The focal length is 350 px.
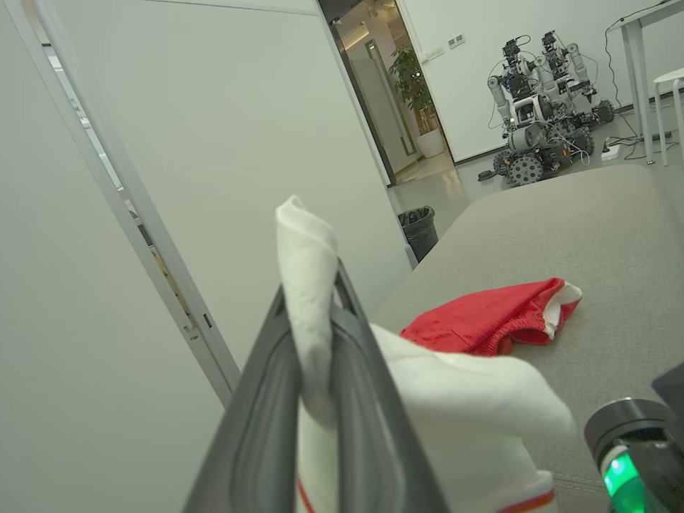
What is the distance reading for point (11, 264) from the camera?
1.686 feet

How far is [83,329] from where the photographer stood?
1.929 ft

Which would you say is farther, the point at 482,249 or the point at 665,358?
the point at 482,249

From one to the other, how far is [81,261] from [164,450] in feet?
1.33

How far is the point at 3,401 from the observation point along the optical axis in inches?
19.05

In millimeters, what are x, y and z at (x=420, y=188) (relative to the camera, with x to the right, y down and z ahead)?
(868, -756, 3937)

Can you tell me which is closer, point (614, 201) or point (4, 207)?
point (4, 207)

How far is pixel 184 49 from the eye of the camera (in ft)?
2.75

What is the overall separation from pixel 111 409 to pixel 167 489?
20.3cm

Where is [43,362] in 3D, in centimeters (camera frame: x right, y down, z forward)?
(-49.9, 18.0, 53.3)

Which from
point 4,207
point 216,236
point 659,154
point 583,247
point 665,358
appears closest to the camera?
point 665,358

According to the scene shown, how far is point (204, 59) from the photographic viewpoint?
0.88 meters

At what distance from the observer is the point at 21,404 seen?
502 mm

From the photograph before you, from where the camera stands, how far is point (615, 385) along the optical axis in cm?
40.5

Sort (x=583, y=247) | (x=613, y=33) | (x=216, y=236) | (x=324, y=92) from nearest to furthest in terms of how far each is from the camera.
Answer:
(x=583, y=247) < (x=216, y=236) < (x=324, y=92) < (x=613, y=33)

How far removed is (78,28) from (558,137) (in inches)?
109.41

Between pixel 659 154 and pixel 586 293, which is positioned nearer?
pixel 586 293

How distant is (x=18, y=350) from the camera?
508mm

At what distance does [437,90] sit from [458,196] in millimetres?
1663

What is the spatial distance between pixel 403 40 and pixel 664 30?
2.50m

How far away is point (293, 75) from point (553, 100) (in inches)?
92.40

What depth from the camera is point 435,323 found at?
21.05 inches

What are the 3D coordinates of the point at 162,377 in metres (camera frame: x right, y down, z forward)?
(-0.366, 0.250, 0.687)
